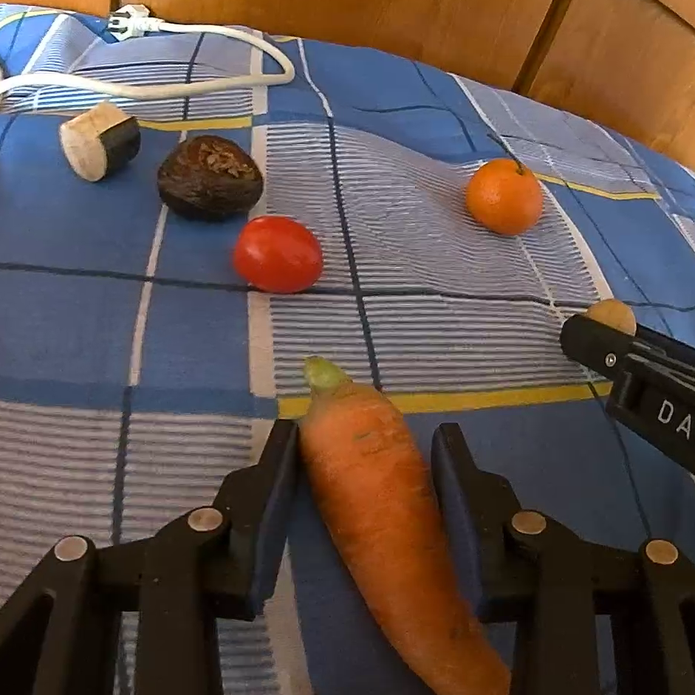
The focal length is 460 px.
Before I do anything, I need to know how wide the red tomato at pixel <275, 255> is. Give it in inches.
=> roughly 1.2 inches
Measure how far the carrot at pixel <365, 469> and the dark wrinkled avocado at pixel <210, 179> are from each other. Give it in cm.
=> roughly 12.3 centimetres
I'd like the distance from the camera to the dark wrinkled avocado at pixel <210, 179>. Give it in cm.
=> roughly 16.3 centimetres
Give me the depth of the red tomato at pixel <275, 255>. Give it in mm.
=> roughly 148 millimetres
